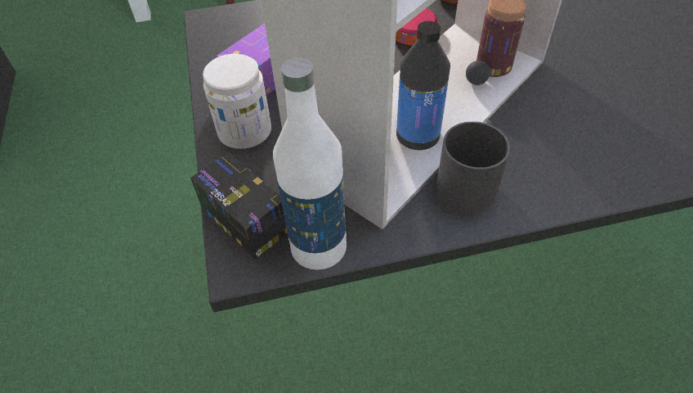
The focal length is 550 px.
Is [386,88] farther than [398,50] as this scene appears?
No

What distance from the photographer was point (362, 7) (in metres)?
0.522

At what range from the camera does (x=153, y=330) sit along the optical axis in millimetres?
1694

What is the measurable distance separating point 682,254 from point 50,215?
2.164 metres

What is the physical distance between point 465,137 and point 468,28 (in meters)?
0.344

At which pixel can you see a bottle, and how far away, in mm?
(310, 173), 583 mm

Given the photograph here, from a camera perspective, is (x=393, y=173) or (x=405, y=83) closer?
(x=405, y=83)

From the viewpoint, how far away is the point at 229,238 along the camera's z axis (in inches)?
30.15

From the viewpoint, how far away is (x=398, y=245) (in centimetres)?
75.1

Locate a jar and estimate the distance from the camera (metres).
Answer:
[237, 101], 0.788 metres

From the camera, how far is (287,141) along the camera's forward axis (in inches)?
22.57

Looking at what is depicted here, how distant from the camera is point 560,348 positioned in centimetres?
162.3

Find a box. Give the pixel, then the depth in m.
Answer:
(241, 204), 0.712 m

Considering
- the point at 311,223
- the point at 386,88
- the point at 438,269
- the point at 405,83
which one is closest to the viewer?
the point at 386,88

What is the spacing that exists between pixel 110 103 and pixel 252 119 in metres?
1.764

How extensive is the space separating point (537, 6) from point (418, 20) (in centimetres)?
20.7

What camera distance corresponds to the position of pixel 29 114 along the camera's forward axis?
2.315 m

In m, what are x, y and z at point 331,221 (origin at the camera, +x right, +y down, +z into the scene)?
(-0.018, 0.030, 0.659)

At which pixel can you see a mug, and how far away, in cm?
(473, 151), 80.4 cm

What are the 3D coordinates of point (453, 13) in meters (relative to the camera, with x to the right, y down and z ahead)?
(0.208, -0.356, 1.082)

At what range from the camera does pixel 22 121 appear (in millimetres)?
2288
